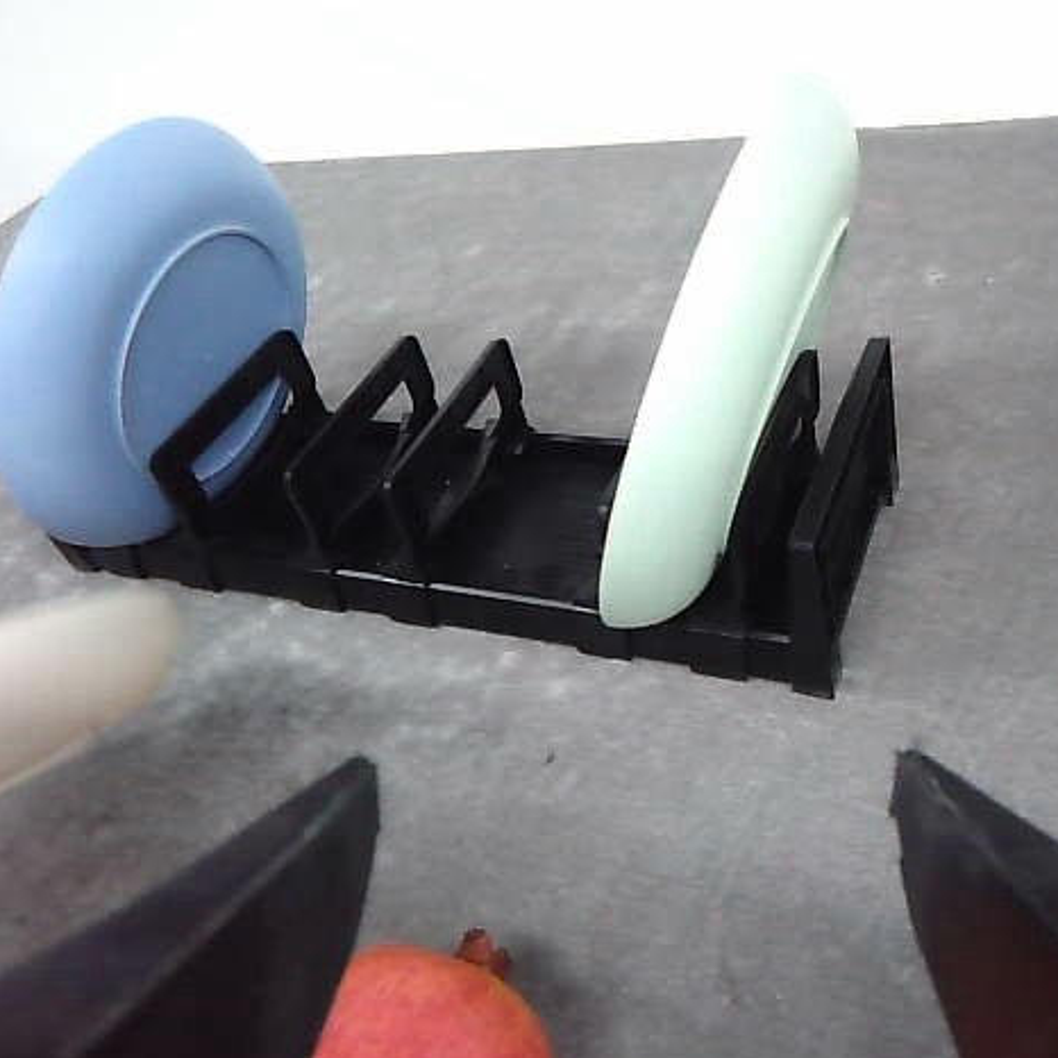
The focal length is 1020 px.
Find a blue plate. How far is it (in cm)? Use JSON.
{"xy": [155, 266], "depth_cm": 40.2}
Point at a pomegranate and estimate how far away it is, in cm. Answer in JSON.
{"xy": [423, 1020], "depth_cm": 25.1}
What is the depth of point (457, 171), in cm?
78.5
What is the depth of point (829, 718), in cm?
36.7
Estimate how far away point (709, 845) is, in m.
0.34
